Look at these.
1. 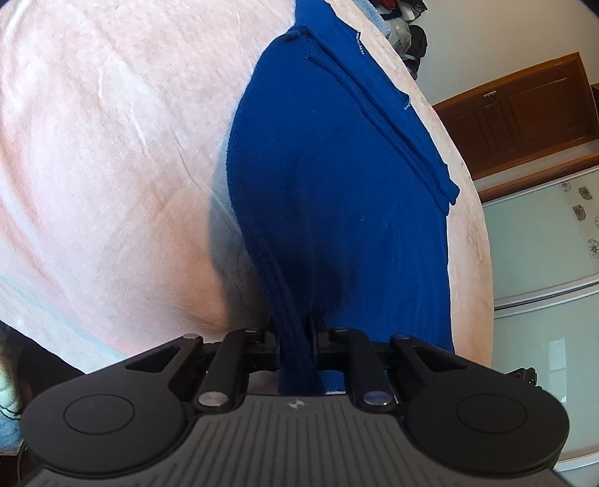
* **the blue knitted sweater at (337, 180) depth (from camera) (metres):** 0.235
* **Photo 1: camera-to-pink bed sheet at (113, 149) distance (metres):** 0.114
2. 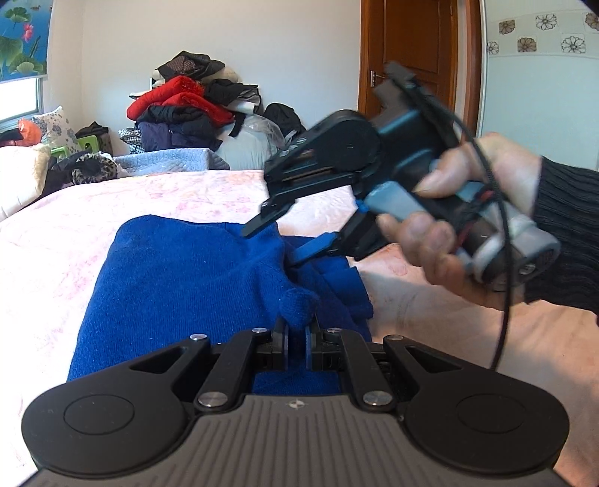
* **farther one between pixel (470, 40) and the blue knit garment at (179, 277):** pixel (470, 40)
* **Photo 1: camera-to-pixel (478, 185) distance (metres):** 2.354
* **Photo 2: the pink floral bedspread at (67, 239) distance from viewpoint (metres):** 0.329
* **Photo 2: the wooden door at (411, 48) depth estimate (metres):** 1.752
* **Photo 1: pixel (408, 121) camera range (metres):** 0.434
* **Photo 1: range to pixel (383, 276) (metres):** 0.255
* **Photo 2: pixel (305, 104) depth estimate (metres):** 2.022
